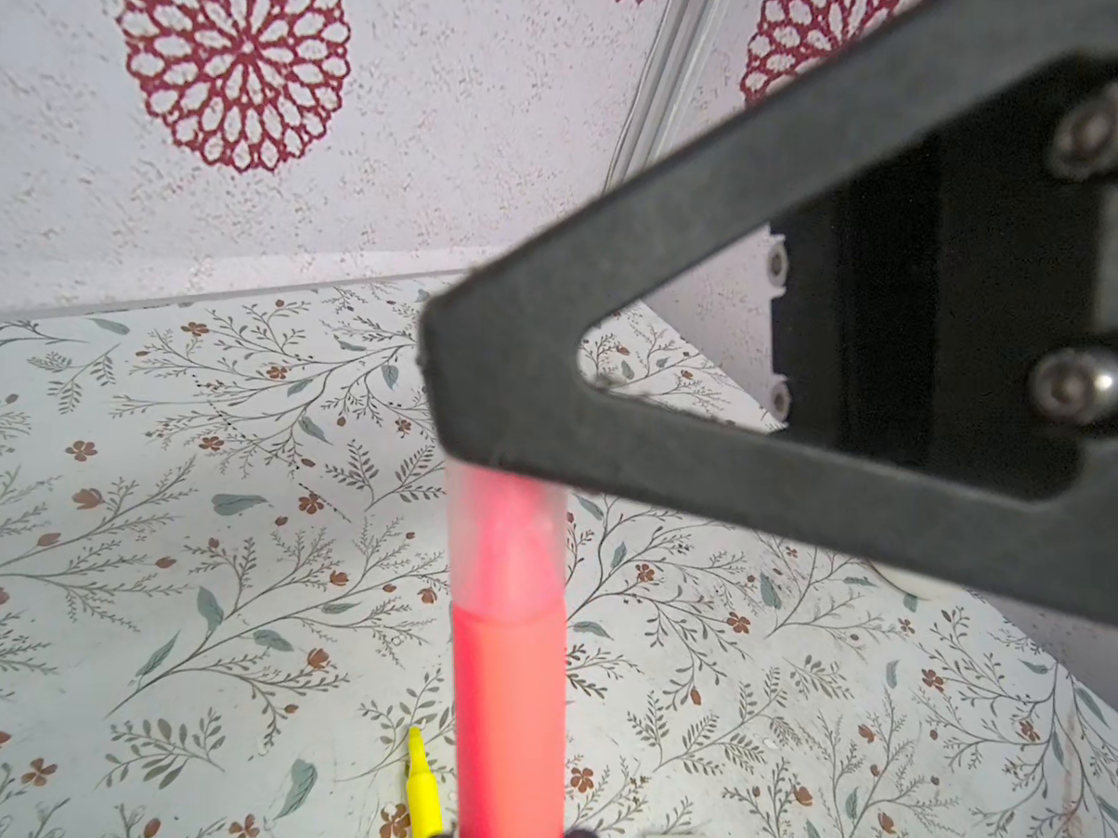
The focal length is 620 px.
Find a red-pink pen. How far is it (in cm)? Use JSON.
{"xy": [505, 511], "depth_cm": 7.7}
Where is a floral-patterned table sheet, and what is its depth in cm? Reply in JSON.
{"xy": [65, 558], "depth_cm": 34.6}
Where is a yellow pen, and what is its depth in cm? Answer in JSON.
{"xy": [424, 790], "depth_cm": 31.1}
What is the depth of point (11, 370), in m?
0.420
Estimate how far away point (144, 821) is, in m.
0.278
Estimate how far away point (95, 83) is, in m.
0.432
